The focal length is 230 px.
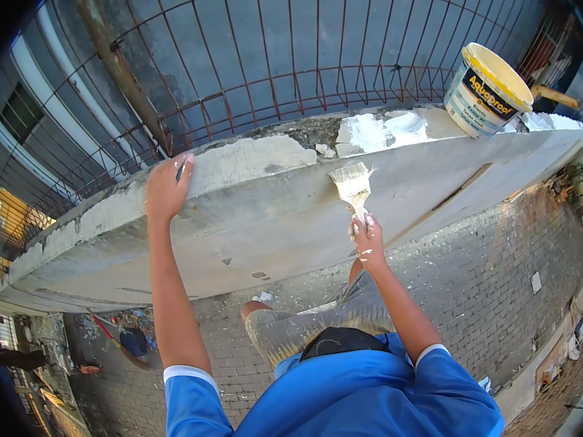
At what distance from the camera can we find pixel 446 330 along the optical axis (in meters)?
1.65

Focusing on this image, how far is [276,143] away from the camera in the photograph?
41.1cm

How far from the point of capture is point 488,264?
5.893 feet

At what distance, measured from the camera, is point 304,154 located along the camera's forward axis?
0.41m

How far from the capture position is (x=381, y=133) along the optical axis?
411 mm

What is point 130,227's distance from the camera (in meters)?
0.41

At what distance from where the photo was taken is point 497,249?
1835mm

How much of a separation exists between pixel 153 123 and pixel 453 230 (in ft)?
9.01

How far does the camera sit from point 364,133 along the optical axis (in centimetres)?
41.8

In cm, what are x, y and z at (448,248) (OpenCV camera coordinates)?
(167.2, 32.1, 196.6)

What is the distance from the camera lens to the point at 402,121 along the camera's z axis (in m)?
0.41

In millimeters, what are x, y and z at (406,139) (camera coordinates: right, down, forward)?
(237, -166, 402)

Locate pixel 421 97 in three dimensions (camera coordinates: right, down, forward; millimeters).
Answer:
(545, -523, 734)
